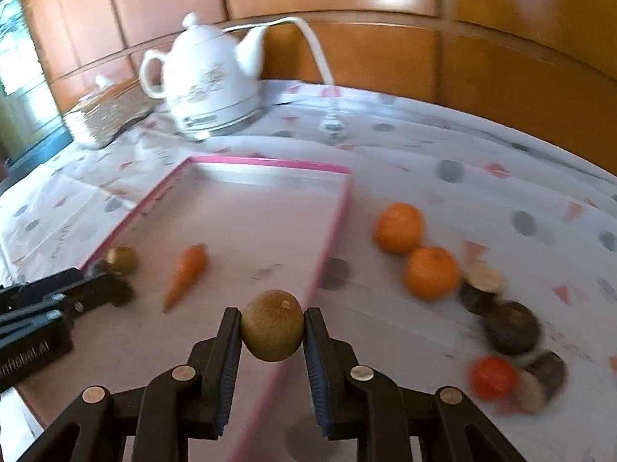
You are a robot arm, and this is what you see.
Operator: Where along the depth axis is the patterned cloth at pixel <490, 200>, counting from the camera? (Unit: meters) Digits only.
Robot: 0.249
Operator: need width of the tan round fruit at pixel <273, 323>
(Unit: meters) Digits only.
Robot: 0.024
Operator: Estimate the distance that separates the tan round fruit at pixel <273, 323> and the patterned cloth at pixel <490, 200>. (Unit: meters) Digits only.
Robot: 0.277
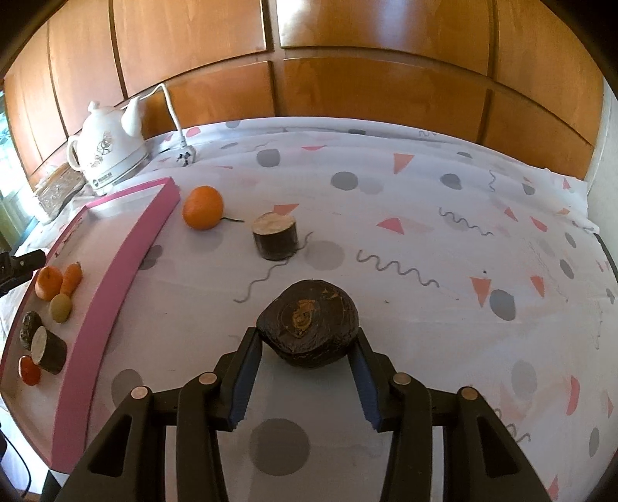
Operator: Where along the depth axis is the pink-edged tray at pixel <110, 236>, counting from the camera? (Unit: meters) Digits only.
Robot: 0.215
Operator: need width of the dark round fruit at pixel <309, 324>
(Unit: meters) Digits only.
Robot: 0.044
Operator: Estimate the distance that separates the pink-edged tray at pixel <110, 236> and the dark round fruit at pixel <309, 324>. (Unit: meters) Digits only.
Robot: 0.266
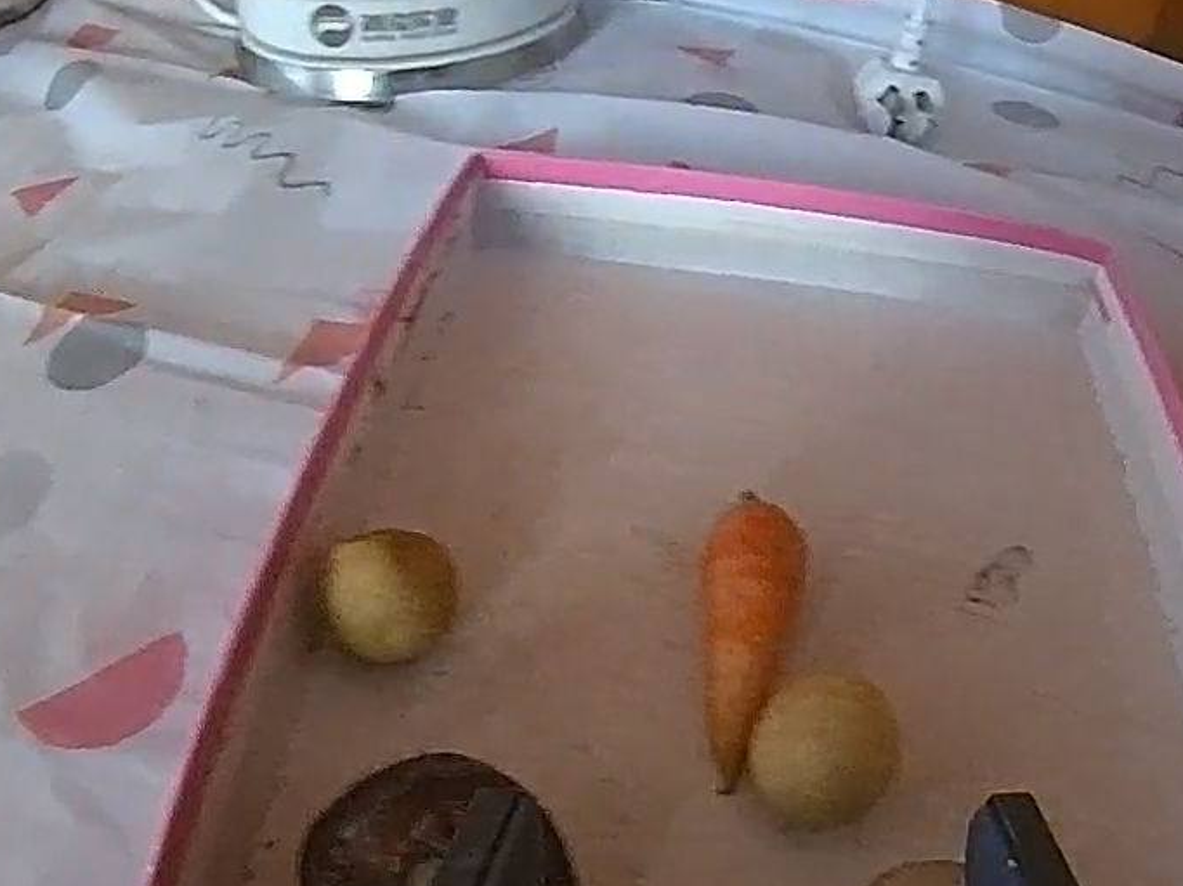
Operator: Where along the depth axis is the pale round fruit at pixel <830, 744>, counting from the camera? (Unit: meters) Digits only.
Robot: 0.175
Operator: need width of the pale round fruit at pixel <830, 744>
(Unit: meters) Digits only.
Robot: 0.026
